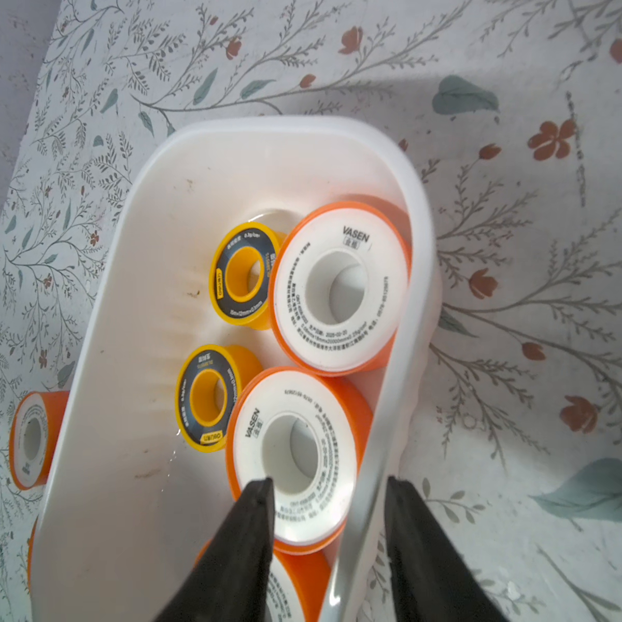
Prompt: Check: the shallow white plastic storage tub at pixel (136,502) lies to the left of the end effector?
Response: yep

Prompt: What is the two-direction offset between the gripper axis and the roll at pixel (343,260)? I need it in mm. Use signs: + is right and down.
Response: [6, -33]

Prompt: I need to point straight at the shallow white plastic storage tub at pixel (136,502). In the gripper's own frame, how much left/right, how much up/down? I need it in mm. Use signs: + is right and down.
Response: [-118, 108]

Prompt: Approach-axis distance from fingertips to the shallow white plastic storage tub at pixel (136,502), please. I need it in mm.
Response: 76

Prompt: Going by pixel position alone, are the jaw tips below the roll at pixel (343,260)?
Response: yep

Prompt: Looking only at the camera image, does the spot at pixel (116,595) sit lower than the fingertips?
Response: yep

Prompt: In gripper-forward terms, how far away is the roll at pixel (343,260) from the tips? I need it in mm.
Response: 90

